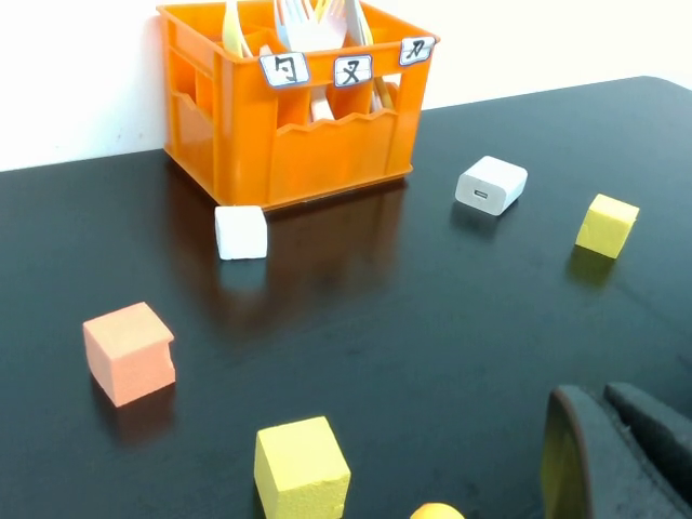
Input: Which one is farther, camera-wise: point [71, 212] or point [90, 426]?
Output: point [71, 212]
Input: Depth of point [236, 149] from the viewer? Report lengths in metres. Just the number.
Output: 0.511
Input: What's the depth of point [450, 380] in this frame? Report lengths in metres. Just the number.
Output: 0.413
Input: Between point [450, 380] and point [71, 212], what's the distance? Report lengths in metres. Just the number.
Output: 0.327
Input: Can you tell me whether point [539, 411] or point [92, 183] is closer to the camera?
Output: point [539, 411]
